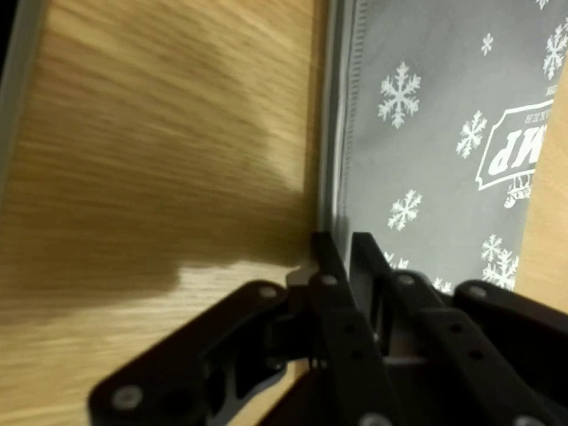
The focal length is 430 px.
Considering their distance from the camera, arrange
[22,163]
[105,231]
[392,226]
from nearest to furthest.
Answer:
[22,163], [105,231], [392,226]

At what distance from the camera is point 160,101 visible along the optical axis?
12.1 cm

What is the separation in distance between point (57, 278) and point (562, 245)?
441 millimetres

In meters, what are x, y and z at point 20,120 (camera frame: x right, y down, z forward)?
(-0.063, -0.022, 0.101)

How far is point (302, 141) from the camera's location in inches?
6.31

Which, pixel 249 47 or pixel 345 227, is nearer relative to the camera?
pixel 249 47

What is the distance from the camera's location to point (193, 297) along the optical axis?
0.157 meters

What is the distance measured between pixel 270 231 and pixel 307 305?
0.165ft

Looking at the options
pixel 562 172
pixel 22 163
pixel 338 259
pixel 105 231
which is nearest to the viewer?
pixel 22 163

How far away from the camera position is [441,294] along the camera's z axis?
0.432 ft

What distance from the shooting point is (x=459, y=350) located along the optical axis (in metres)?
0.091

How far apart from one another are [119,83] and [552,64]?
22.1 cm

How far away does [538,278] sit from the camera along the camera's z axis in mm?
412

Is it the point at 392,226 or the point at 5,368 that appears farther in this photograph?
the point at 392,226

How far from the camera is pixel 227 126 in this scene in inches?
5.45

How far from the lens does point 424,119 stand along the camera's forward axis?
0.615 feet

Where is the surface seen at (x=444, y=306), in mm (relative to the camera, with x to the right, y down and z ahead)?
(41, 24, 114)

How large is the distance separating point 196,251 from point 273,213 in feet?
0.110

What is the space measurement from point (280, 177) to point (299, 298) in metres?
0.051

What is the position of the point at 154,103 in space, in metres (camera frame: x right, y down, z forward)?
(-0.036, -0.031, 0.120)

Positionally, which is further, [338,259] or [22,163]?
[338,259]

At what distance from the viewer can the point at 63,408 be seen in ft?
0.461

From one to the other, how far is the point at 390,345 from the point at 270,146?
0.248 feet
